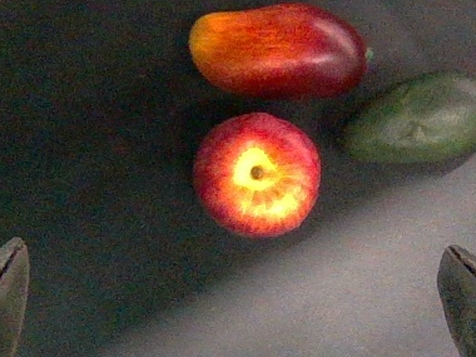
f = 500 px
Reading the photo as a north-up map, which of the red-orange oblong fruit at (279, 49) or the red apple would you reach first when walking in from its northern edge?
=> the red-orange oblong fruit
Dragging the dark green fruit at (424, 117) to the right in the image: toward the centre or away from the centre?
=> away from the centre
Moving a pointer rightward across the image, is the red-orange oblong fruit at (279, 49) reached after the dark green fruit at (424, 117)?
=> no
Which is nearer to bumping into the bottom border of the picture: the red-orange oblong fruit at (279, 49) or the dark green fruit at (424, 117)?
=> the dark green fruit
Viewing this photo on a small screen that starts at the top and scrolls down, which of the red apple or the dark green fruit at (424, 117) comes into view last?
=> the red apple
